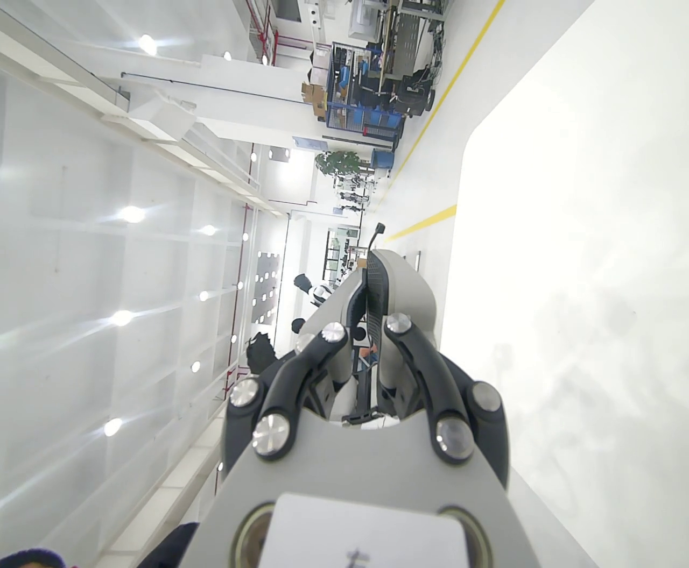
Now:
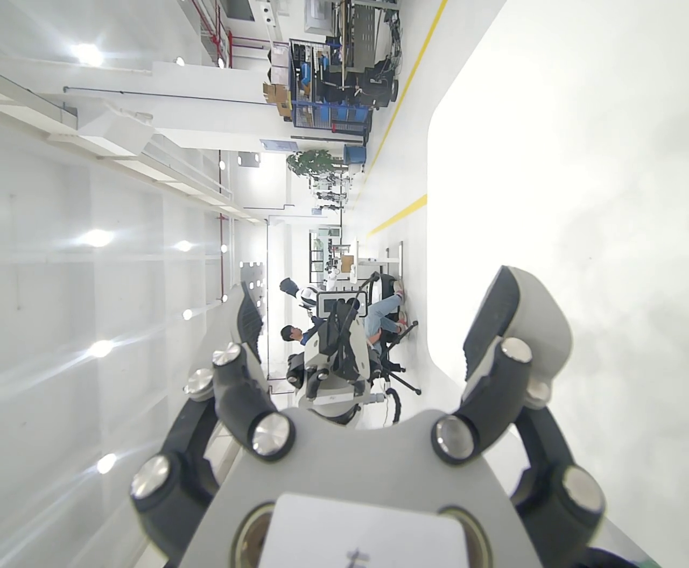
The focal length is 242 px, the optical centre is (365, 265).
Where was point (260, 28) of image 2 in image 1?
[305, 29]
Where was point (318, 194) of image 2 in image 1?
[342, 195]
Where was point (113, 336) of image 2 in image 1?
[134, 308]
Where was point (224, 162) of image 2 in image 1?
[256, 154]
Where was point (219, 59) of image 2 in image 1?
[264, 56]
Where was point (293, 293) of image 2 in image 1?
[305, 290]
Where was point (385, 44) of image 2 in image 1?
[426, 54]
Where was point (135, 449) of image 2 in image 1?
[140, 415]
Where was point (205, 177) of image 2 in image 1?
[236, 167]
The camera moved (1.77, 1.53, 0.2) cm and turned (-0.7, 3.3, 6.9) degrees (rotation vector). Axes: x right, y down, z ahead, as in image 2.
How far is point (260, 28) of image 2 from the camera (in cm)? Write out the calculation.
Match in image 1: (305, 29)
Lens distortion: small
Without the rotation = (305, 29) rotated by (0.7, -3.3, -6.9) degrees = (260, 29)
Disparity in y = 29 - 28 = 1 px, too small to triangulate
Depth by eye ~ 561.7 cm
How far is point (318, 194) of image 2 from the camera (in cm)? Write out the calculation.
Match in image 1: (342, 195)
Lens distortion: small
Without the rotation = (342, 195) rotated by (0.7, -3.3, -6.9) degrees = (319, 195)
Disparity in x = 319 - 318 = 1 px, too small to triangulate
Depth by eye ~ 682.3 cm
